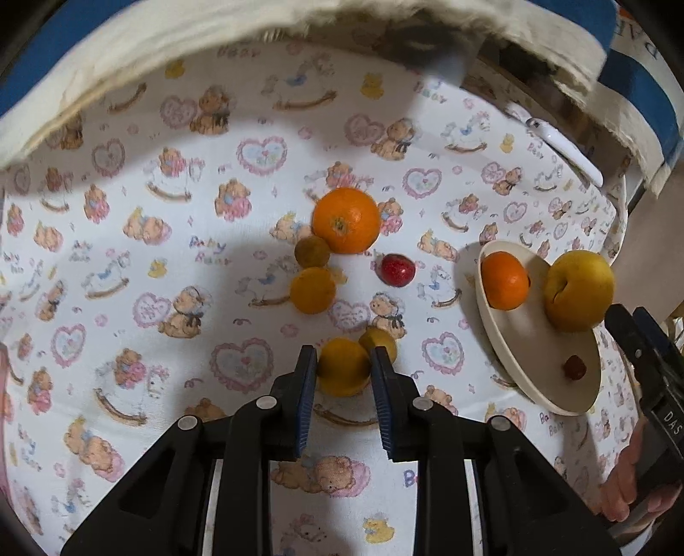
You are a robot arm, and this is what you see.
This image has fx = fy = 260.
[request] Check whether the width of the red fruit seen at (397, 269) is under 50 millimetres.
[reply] Yes
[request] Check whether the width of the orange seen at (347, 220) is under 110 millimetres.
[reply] Yes
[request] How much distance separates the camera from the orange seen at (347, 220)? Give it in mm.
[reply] 175 millimetres
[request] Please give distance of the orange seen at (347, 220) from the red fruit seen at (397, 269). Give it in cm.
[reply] 4.9 centimetres
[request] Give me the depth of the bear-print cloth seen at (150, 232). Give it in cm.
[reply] 16.7 centimetres
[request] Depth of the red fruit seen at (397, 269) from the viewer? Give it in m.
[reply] 0.182 metres
